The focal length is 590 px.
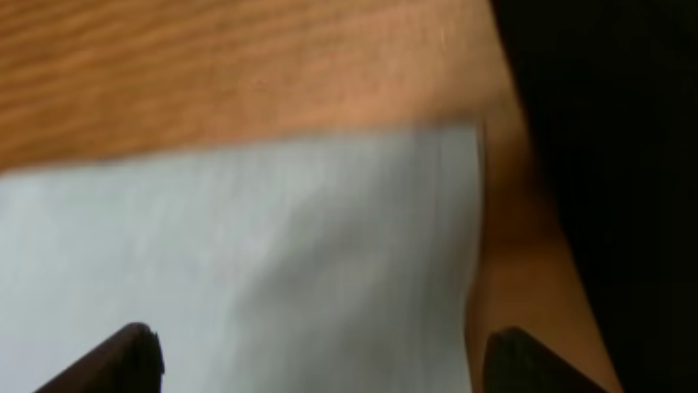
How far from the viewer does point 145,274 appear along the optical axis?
0.155m

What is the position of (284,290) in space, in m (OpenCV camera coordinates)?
(-0.016, 0.023, 0.149)

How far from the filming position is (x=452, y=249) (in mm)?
141

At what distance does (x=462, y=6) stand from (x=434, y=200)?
46mm

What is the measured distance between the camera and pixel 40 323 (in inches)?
6.35

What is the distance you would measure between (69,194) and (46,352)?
0.146 feet

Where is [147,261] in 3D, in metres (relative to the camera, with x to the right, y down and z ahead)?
(-0.053, 0.017, 0.154)

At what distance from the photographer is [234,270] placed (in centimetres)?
15.1

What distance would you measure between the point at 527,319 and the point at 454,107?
0.052 m

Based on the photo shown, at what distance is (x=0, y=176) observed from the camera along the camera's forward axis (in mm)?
158

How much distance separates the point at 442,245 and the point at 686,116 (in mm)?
59

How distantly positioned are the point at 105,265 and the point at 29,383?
0.042m

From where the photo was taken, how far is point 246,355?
15.3cm

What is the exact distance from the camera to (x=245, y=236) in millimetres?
149

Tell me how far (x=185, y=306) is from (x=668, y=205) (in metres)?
0.117

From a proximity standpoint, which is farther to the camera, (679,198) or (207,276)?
(207,276)

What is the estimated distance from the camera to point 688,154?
4.95 inches

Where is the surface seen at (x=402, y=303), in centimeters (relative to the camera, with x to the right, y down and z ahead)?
(1.3, 2.5, 14.5)

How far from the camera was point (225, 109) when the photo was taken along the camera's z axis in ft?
0.480
